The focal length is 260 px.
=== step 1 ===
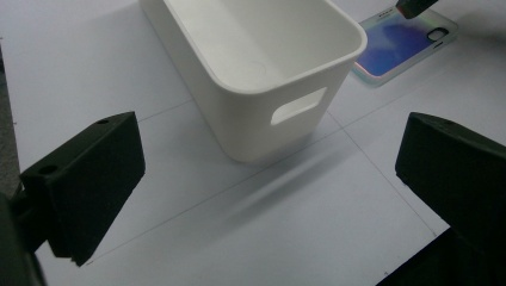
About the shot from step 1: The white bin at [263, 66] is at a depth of 10.4 inches.
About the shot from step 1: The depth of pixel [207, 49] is 10.8 inches.
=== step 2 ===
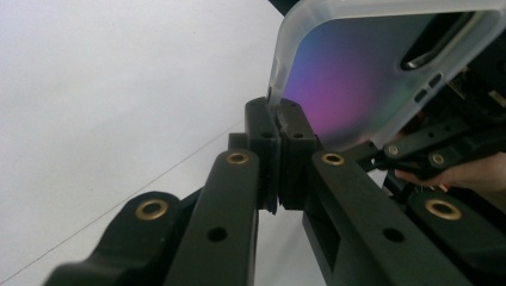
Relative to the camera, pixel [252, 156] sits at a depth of 3.2 inches.
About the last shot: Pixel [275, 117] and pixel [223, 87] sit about 9.3 inches from each other.
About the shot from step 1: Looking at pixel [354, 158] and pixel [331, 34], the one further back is pixel [354, 158].
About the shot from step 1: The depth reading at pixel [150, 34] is 11.2 inches.
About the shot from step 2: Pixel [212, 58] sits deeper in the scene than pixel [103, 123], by 4.7 inches.
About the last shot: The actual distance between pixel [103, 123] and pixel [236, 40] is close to 9.5 inches.
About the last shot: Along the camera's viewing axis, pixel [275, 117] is 4.1 inches out.
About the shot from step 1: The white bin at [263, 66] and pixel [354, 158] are 5.0 inches apart.
